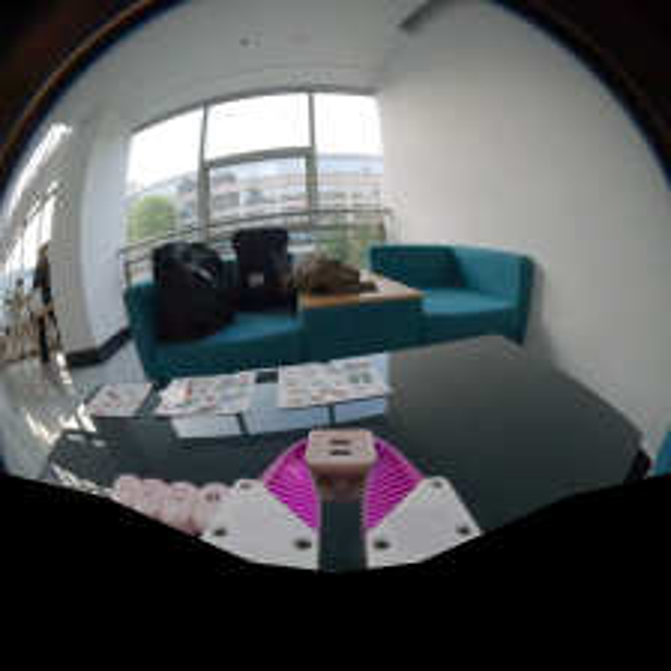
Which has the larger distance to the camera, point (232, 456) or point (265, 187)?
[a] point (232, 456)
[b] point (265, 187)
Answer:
b
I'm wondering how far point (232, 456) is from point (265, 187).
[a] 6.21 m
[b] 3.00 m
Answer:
b
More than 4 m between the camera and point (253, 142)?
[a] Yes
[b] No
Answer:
b
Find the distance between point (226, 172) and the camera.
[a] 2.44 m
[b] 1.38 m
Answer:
a
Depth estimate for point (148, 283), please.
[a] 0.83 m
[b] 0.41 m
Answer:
a
